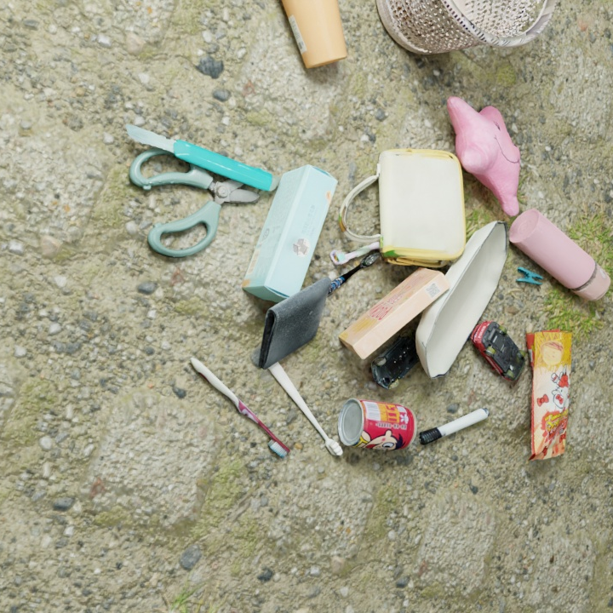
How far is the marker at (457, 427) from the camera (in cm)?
119.5
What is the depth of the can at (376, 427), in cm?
109.0
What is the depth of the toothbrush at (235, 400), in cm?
100.6
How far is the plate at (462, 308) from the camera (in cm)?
114.5
